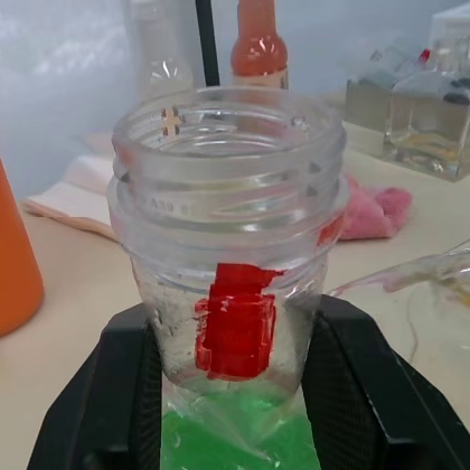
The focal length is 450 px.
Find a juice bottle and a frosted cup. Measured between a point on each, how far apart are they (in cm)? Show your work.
Juice bottle: pixel (259, 56), depth ≈ 45.2 cm
Frosted cup: pixel (216, 268), depth ≈ 6.7 cm
Gap in the image plane ≈ 22.8 cm
Depth gap = 45.2 − 6.7 = 38.5 cm
Distance = √(gap in the image plane² + depth gap²) = √(22.8² + 38.5²) = 44.7 cm
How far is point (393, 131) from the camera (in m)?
0.471
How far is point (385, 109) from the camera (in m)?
0.514
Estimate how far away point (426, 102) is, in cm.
42.2
